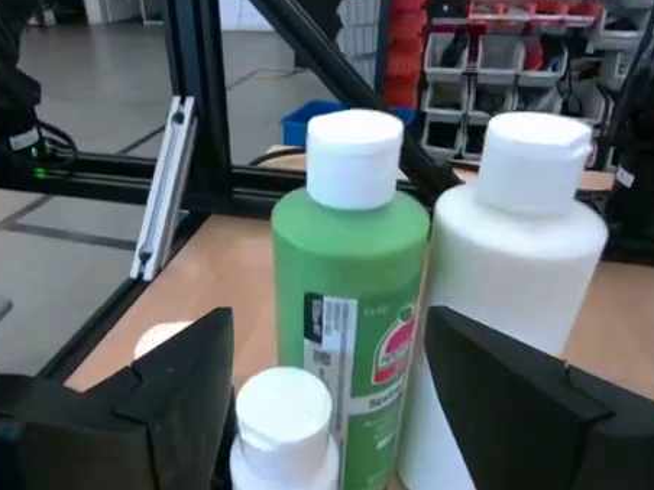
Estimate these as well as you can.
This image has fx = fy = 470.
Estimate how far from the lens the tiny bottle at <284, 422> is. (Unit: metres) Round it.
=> Roughly 0.13m
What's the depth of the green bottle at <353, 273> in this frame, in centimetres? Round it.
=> Roughly 14cm
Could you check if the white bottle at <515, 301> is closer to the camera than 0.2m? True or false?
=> True
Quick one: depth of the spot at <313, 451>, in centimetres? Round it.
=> Roughly 13cm
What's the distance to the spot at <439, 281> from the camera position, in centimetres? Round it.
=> Roughly 15cm
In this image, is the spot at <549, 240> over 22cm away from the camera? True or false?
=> False
